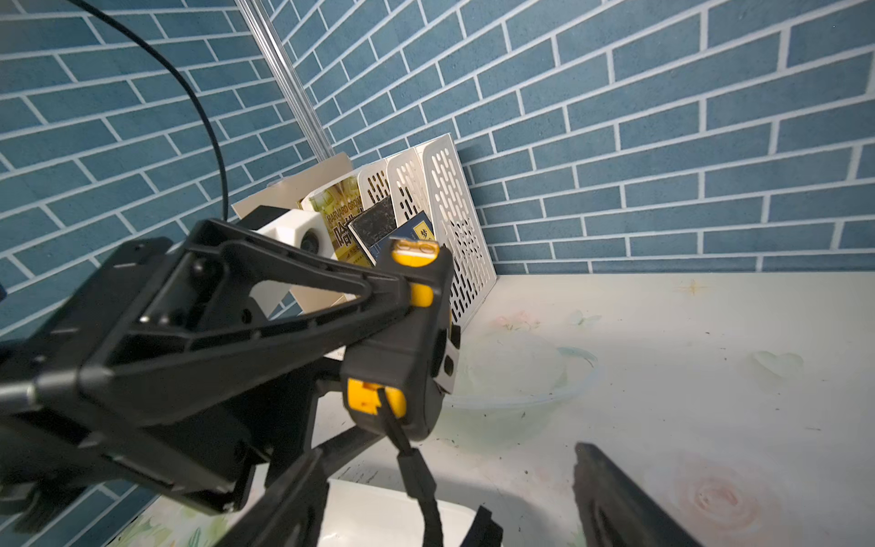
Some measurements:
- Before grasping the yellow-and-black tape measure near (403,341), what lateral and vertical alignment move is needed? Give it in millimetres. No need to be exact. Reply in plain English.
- 15 mm to the left and 20 mm up, roughly.
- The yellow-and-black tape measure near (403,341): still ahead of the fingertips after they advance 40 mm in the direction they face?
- no
